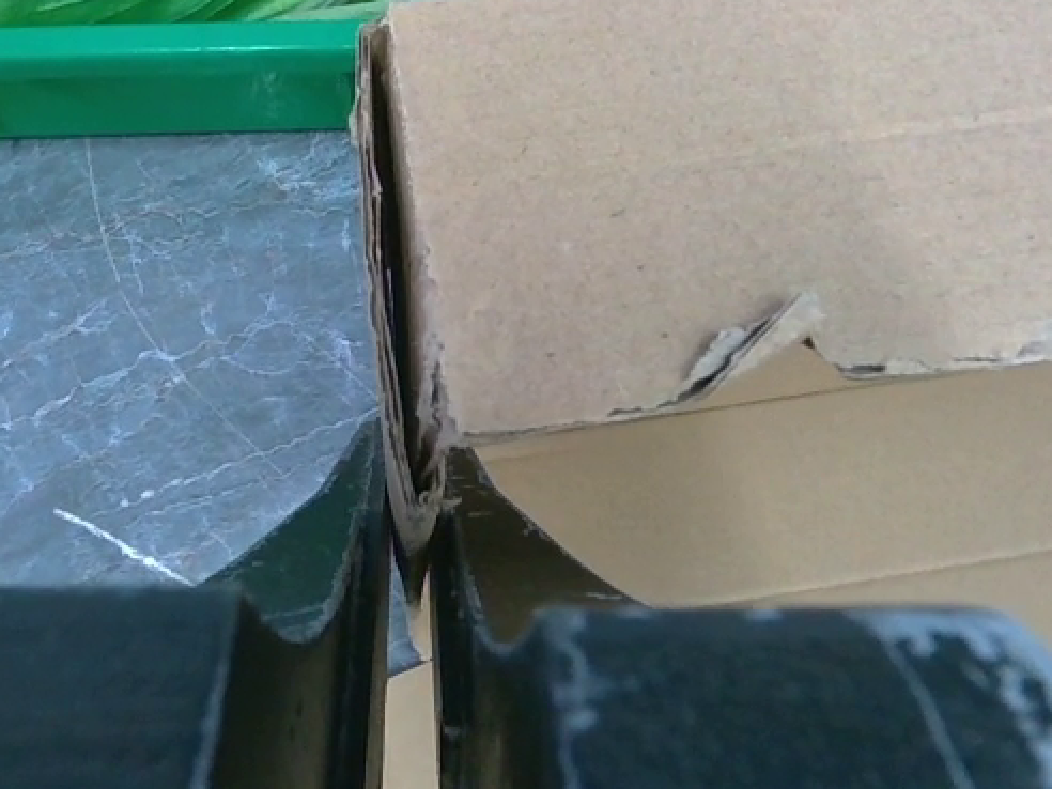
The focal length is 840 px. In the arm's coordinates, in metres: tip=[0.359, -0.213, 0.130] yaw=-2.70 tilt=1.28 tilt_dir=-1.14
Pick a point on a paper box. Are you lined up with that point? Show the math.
Paper box: pixel (732, 249)
Going straight down, the gripper lands at: (410, 447)
Gap right in the picture ≈ 0.032 m
Gap up in the picture ≈ 0.002 m
Picture right, in the arm's axes = (cos(yaw), sin(yaw)) = (cos(-2.70), sin(-2.70)) = (-0.904, -0.427)
Picture up, in the arm's axes = (-sin(yaw), cos(yaw)) = (0.427, -0.904)
Move = gap right × picture right + gap up × picture up = 0.032 × (-0.904, -0.427) + 0.002 × (0.427, -0.904) = (-0.028, -0.015) m
Target = tip + move = (0.359, -0.213) + (-0.028, -0.015) = (0.331, -0.228) m
Distance to move = √((-0.028)² + (-0.015)²) = 0.032 m
Lined up (within 0.02 m)? 0.032 ≥ 0.02, so no
